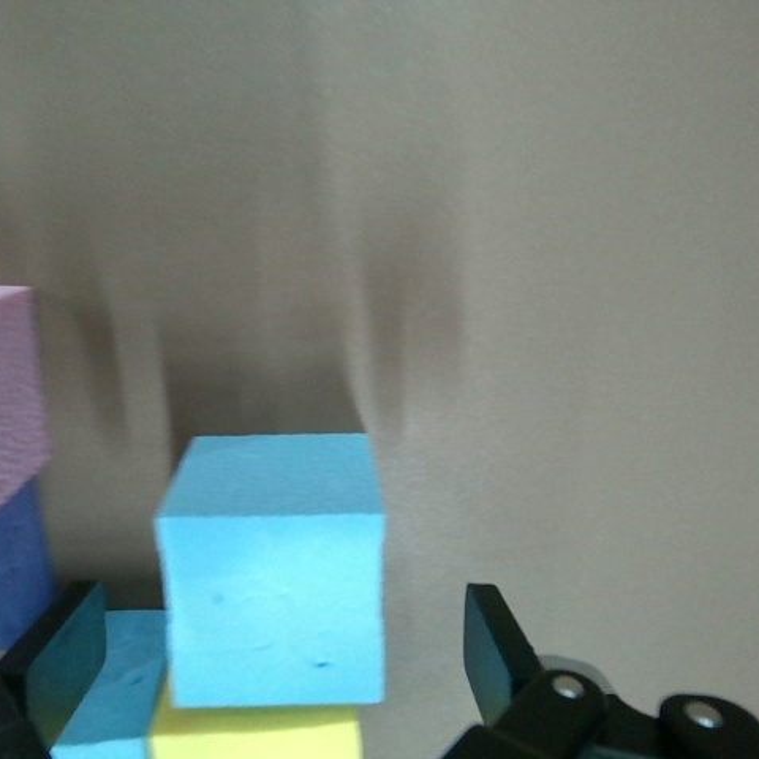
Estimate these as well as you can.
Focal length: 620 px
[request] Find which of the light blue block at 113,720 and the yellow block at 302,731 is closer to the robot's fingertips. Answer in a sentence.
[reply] Weighing the light blue block at 113,720 against the yellow block at 302,731, the one closer to the hand is the yellow block.
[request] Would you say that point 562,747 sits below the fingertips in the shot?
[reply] Yes.
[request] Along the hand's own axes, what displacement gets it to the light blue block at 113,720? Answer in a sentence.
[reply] Move the gripper 5.1 cm to the left, 3.6 cm down and 1.0 cm forward.
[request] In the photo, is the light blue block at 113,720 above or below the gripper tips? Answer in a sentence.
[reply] In the photo, the light blue block at 113,720 is below the gripper tips.
